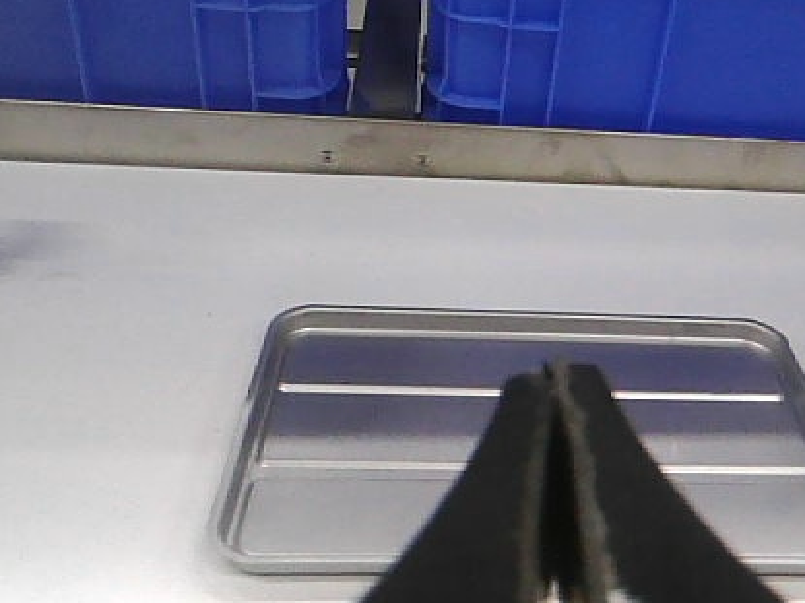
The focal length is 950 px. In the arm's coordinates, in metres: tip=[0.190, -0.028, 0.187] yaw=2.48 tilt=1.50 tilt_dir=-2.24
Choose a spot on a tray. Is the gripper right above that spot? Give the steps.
Tray: at (369, 402)
Spot straight below the gripper: below the image
Offset right in the image ~ -0.064 m
Offset up in the image ~ 0.225 m
Image right, in the arm's axes = (cos(yaw), sin(yaw)) = (cos(2.48), sin(2.48)) = (-0.789, 0.614)
Image up, in the arm's axes = (-sin(yaw), cos(yaw)) = (-0.614, -0.789)
Move = offset right * image right + offset up * image up = -0.064 * (-0.789, 0.614) + 0.225 * (-0.614, -0.789) = (-0.088, -0.217) m
New position = tip + move = (0.190, -0.028) + (-0.088, -0.217) = (0.102, -0.245) m
Length of the move = sqrt((-0.088)**2 + (-0.217)**2) = 0.234 m
Lined up (within 0.02 m)? 0.234 >= 0.02, so no
